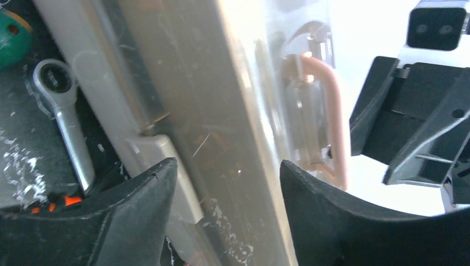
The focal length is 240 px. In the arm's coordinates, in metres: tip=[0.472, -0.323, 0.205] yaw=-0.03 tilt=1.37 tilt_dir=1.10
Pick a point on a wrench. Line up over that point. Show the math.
Wrench: pixel (54, 80)
Where the gripper would land: (55, 171)
Error right in the image ≈ -0.018 m
Error up in the image ≈ 0.085 m
Image right, in the arm's axes = (cos(yaw), sin(yaw)) = (cos(-0.03), sin(-0.03)) = (1.000, -0.030)
Image up, in the arm's axes = (-sin(yaw), cos(yaw)) = (0.030, 1.000)
Move = error right * image right + error up * image up = -0.018 * (1.000, -0.030) + 0.085 * (0.030, 1.000) = (-0.015, 0.086) m
Target = tip + move = (0.472, -0.323) + (-0.015, 0.086) = (0.457, -0.237) m
Distance to move = sqrt((-0.015)^2 + 0.086^2) = 0.087 m
Lined up already (within 0.02 m)? 0.087 >= 0.02, so no
